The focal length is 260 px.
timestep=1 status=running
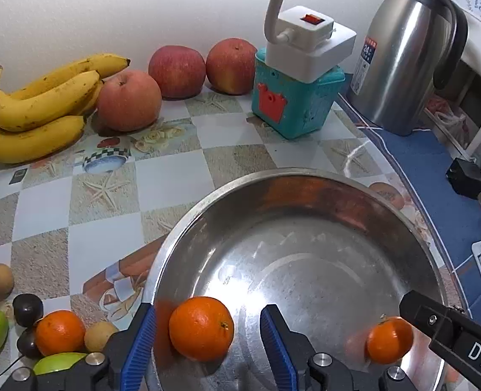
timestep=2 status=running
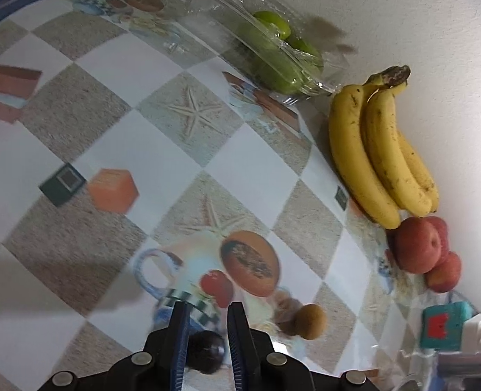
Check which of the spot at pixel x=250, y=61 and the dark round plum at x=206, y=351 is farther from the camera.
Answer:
the spot at pixel x=250, y=61
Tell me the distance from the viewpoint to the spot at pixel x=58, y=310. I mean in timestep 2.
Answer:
10 centimeters
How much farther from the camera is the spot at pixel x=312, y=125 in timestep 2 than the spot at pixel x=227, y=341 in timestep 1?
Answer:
15 centimeters
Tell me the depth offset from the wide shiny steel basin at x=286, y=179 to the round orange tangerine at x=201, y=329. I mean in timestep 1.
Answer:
-8 centimeters
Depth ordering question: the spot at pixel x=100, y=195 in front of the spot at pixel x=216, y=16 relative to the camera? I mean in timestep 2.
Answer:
yep
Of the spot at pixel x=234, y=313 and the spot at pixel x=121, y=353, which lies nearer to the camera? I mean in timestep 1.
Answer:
the spot at pixel x=121, y=353
